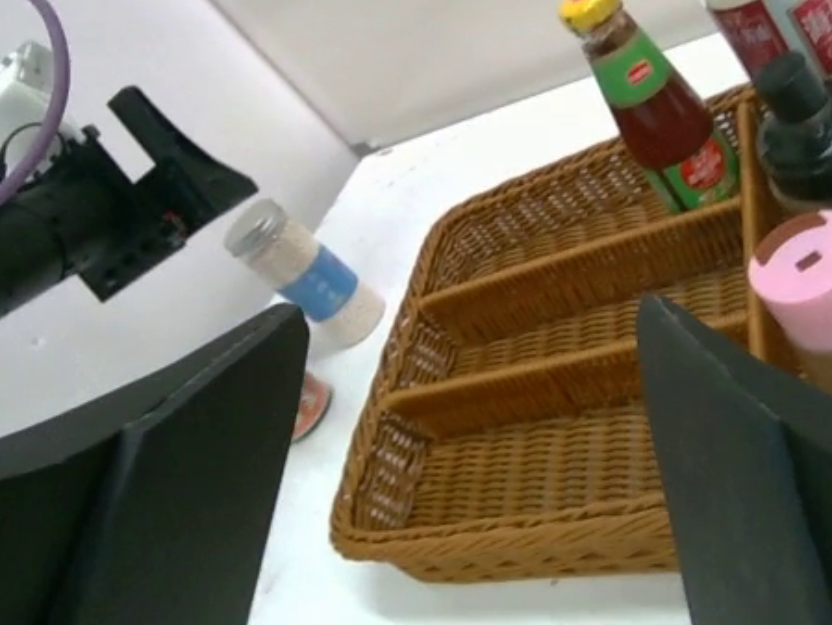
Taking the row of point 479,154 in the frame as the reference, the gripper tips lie below it.
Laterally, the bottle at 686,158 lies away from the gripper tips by 11.6 centimeters to the right.
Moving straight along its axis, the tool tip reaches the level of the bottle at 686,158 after 21.4 centimeters.
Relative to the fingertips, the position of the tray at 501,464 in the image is lower.
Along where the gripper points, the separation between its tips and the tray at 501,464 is 9.6 centimeters.
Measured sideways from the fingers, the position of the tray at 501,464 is 1.0 centimeters to the right.
